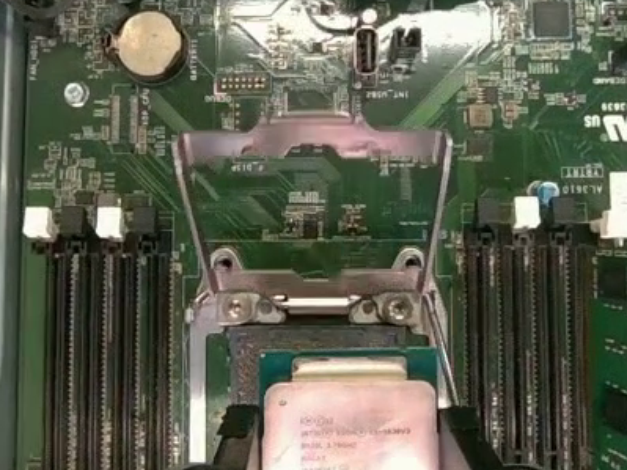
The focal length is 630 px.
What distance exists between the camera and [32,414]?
188 mm

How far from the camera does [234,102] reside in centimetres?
18.8

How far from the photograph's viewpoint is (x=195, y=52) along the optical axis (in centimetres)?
18.8

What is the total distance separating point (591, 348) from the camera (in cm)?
17.7

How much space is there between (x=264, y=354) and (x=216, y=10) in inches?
4.12

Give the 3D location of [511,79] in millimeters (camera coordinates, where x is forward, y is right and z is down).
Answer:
(186, 60, -47)

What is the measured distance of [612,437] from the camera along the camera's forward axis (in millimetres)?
170

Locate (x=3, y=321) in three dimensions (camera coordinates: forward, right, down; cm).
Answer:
(18.3, -9.0, 2.5)

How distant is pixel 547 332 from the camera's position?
0.599 feet

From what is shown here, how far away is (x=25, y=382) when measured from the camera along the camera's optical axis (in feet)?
0.61

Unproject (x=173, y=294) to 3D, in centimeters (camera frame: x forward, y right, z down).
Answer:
(18.7, -4.1, 1.8)

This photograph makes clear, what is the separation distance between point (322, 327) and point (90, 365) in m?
0.07

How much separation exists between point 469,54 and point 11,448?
7.16 inches

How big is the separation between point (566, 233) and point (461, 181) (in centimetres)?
3.3

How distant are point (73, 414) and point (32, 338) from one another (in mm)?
25

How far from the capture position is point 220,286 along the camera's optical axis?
0.18m

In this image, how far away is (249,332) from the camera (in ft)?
0.60

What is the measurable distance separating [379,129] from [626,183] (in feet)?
0.25
